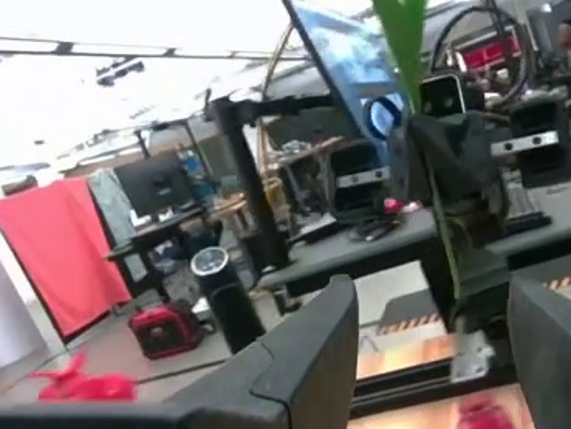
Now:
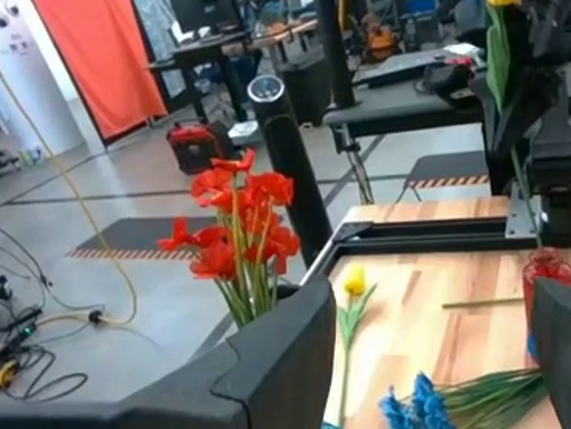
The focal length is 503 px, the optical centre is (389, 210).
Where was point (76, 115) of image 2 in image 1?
[35, 316]
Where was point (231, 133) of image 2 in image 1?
[195, 309]
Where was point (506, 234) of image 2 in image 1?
[453, 378]
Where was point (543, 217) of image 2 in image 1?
[489, 352]
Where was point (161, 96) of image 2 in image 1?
[125, 283]
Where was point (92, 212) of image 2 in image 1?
hidden
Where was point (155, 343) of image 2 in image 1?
out of view
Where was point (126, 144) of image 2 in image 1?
[87, 338]
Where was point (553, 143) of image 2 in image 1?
[476, 271]
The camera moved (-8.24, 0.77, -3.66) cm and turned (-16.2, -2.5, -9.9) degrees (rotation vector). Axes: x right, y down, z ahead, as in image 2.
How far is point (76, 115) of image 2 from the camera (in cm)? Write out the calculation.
Match in image 1: (35, 316)
Lens distortion: small
With the camera's turn undone = (35, 316) rotated by (16.2, 2.5, 9.9) degrees = (67, 113)
Disparity in x = 67 - 76 = -9 px, too small to triangulate
Depth ~ 527.8 cm
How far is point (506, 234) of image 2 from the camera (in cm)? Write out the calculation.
Match in image 1: (453, 378)
Lens distortion: small
With the camera's turn undone = (453, 378) rotated by (16.2, 2.5, 9.9) degrees = (455, 241)
Disparity in x = 455 - 506 = -51 px
Pixels from centre = 455 - 389 = 66 px
Depth = (focal length * move right - pixels from centre * move ahead) / disparity = (503 * (-8.24) - 66 * (-3.66)) / (-51) = (-4144.72 - (-241.56)) / (-51) = -3903.16 / (-51) = 76.5 cm
